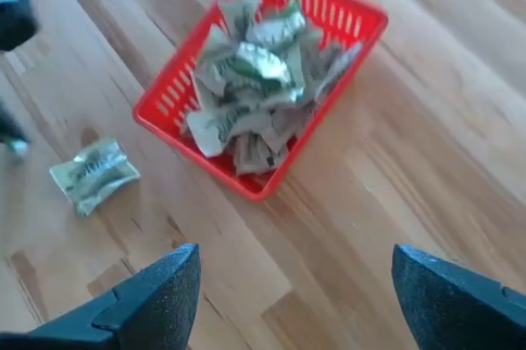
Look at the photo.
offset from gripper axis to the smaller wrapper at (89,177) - Left: 16.2 cm / down: 3.3 cm
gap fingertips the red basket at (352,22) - 20.6 cm
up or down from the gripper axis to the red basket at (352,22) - Up
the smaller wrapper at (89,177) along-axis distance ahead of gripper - 18.7 cm
